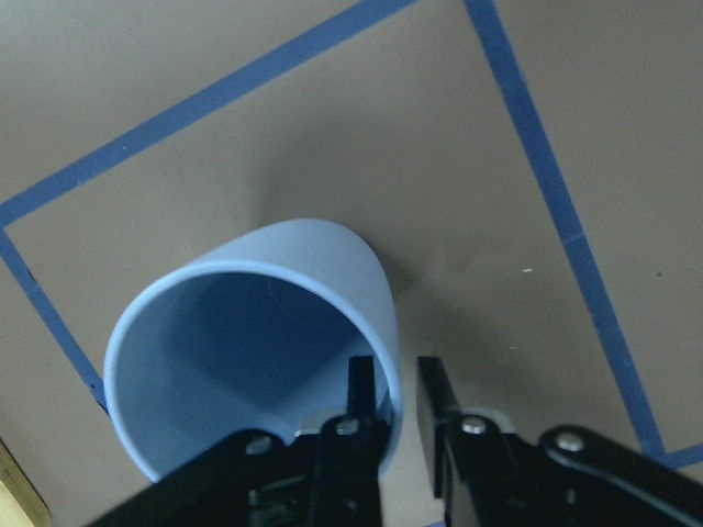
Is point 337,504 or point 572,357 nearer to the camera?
point 337,504

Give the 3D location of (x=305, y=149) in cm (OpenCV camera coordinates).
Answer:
(-2.1, -4.6, 20.7)

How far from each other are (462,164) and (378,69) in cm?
5.0

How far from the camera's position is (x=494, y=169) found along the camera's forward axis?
202 mm

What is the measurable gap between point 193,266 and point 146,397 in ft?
0.16

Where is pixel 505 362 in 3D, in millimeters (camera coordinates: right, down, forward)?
(65, 43, 220)

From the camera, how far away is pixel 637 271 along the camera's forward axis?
206mm

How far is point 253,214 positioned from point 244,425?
0.09m

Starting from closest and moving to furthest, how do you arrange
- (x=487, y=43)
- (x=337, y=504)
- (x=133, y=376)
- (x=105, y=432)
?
(x=337, y=504)
(x=133, y=376)
(x=487, y=43)
(x=105, y=432)

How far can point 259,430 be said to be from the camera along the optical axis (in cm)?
11.1

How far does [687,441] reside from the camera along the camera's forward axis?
220mm

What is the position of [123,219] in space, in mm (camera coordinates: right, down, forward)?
(-102, -19, 222)

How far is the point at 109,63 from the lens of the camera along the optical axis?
208mm

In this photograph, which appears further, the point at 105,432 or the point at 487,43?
the point at 105,432

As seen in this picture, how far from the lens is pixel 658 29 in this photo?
18.5 centimetres

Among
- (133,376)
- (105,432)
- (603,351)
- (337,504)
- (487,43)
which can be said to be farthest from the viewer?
(105,432)

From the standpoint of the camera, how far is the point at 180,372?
6.46 inches

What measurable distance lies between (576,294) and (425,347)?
6.6 centimetres

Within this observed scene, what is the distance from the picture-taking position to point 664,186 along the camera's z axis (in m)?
0.20

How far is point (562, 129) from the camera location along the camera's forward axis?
19.6 centimetres

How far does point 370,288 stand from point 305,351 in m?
0.07

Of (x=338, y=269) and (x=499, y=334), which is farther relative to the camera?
(x=499, y=334)

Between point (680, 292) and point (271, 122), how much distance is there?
0.590 feet
